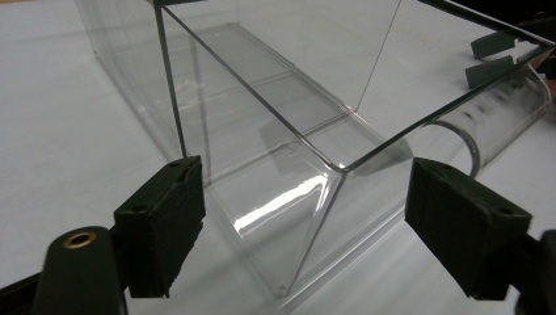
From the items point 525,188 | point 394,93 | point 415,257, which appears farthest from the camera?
point 394,93

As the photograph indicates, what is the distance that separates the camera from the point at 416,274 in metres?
0.157

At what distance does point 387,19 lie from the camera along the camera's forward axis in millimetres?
190

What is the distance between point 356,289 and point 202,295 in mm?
78

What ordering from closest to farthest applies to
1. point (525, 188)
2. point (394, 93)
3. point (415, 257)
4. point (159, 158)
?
point (415, 257)
point (159, 158)
point (525, 188)
point (394, 93)

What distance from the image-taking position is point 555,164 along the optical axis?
0.776 ft

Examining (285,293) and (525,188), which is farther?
(525,188)

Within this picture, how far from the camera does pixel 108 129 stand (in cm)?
20.1

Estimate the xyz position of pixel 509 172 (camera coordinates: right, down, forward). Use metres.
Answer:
(0.183, 0.012, 0.224)

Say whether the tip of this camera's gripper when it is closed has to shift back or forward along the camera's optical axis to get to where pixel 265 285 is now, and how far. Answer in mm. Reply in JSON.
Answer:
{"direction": "forward", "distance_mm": 30}

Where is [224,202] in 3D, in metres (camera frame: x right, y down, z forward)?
(-0.032, 0.027, 0.173)

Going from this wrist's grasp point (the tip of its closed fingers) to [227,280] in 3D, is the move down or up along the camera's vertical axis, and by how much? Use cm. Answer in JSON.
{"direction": "down", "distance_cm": 5.4}

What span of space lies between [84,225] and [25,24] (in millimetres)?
254

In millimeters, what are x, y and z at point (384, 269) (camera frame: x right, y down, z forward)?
(59, 62, 157)

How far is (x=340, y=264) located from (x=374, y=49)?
0.151 m

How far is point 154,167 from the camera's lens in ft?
0.604

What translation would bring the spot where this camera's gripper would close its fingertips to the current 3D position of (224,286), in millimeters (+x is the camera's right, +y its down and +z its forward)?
(-36, 57, 28)

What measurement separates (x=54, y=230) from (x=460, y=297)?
0.219 m

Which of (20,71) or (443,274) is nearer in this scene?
(443,274)

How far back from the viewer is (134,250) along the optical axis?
0.068m

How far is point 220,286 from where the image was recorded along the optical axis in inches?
5.56

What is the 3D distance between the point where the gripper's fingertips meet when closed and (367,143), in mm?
129

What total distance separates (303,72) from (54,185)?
212mm

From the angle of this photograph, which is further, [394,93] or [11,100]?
[394,93]

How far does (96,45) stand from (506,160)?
1.151 feet

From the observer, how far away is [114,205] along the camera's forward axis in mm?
164

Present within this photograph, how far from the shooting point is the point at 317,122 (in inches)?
9.23
